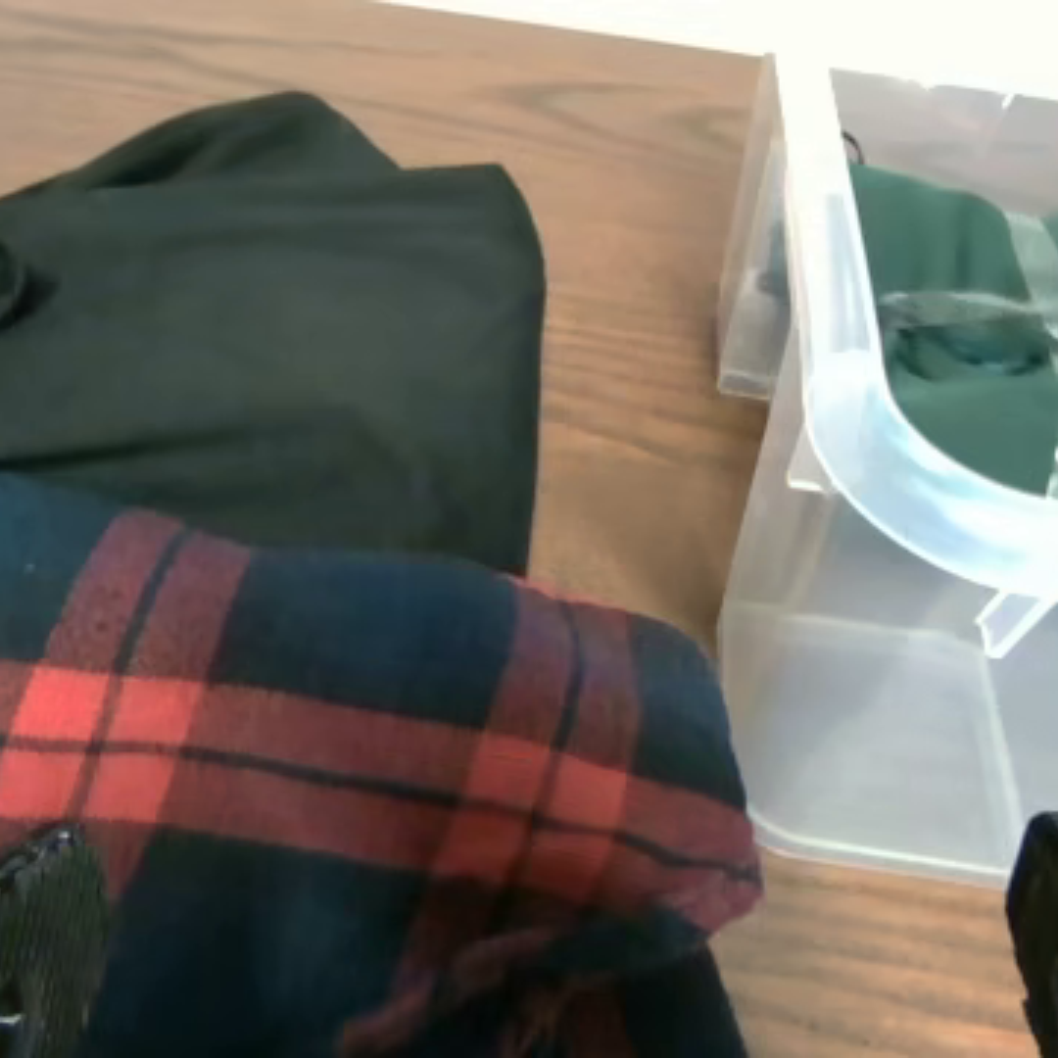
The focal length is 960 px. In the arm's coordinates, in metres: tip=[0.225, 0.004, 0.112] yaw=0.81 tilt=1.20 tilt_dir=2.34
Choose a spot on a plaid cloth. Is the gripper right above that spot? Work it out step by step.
Plaid cloth: at (386, 753)
Going straight down, the gripper lands at: (476, 1042)
Error right in the picture ≈ -0.019 m
Error up in the picture ≈ 0.046 m
Picture right, in the arm's axes = (cos(yaw), sin(yaw)) = (cos(0.81), sin(0.81)) = (0.689, 0.724)
Picture up, in the arm's axes = (-sin(yaw), cos(yaw)) = (-0.724, 0.689)
Move = error right × picture right + error up × picture up = -0.019 × (0.689, 0.724) + 0.046 × (-0.724, 0.689) = (-0.046, 0.018) m
Goal = tip + move = (0.225, 0.004) + (-0.046, 0.018) = (0.179, 0.022) m
Length of the move = √((-0.046)² + 0.018²) = 0.049 m
Lined up (within 0.02 m)? 0.049 ≥ 0.02, so no
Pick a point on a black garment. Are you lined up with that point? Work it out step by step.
Black garment: at (216, 333)
Going straight down, the gripper lands at: (476, 1042)
Error right in the picture ≈ -0.078 m
Error up in the picture ≈ 0.167 m
Picture right, in the arm's axes = (cos(yaw), sin(yaw)) = (cos(0.81), sin(0.81)) = (0.689, 0.724)
Picture up, in the arm's axes = (-sin(yaw), cos(yaw)) = (-0.724, 0.689)
Move = error right × picture right + error up × picture up = -0.078 × (0.689, 0.724) + 0.167 × (-0.724, 0.689) = (-0.175, 0.059) m
Goal = tip + move = (0.225, 0.004) + (-0.175, 0.059) = (0.050, 0.063) m
Length of the move = √((-0.175)² + 0.059²) = 0.185 m
Lined up (within 0.02 m)? 0.185 ≥ 0.02, so no
